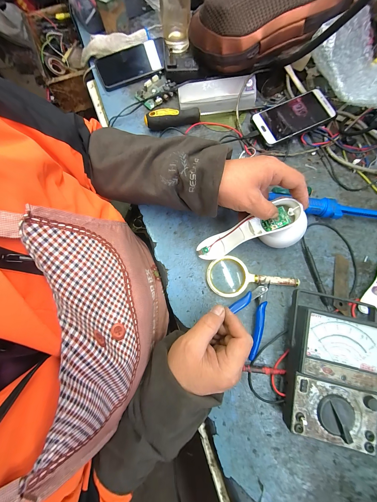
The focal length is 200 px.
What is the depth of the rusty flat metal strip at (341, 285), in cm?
33.2
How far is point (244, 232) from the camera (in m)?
0.290
